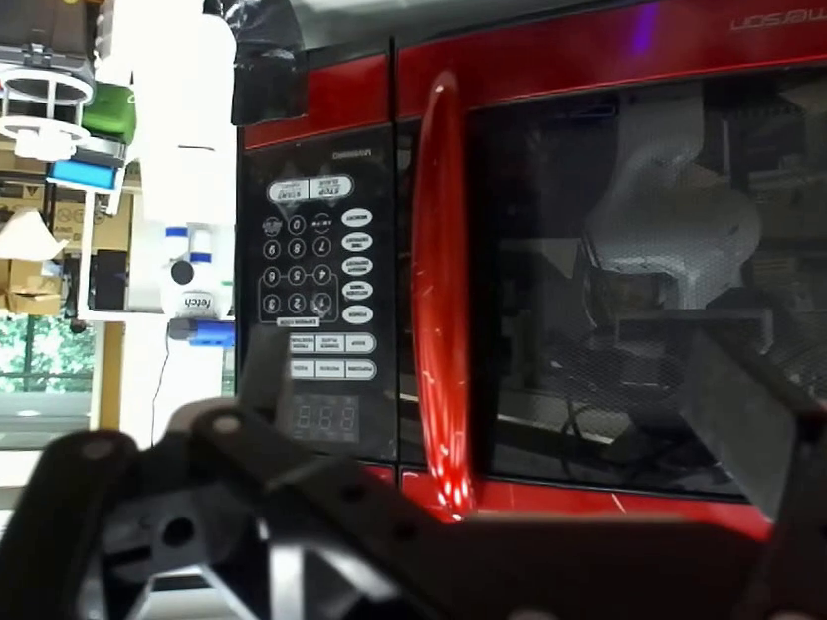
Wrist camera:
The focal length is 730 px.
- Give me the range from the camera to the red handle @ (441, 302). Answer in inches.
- 13.3 inches.
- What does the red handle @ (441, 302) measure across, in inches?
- 1.0 inches.
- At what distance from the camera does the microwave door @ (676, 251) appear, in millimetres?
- 332 millimetres.
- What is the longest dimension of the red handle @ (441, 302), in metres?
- 0.208 metres.
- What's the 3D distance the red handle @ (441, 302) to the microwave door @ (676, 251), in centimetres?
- 10.9 centimetres.
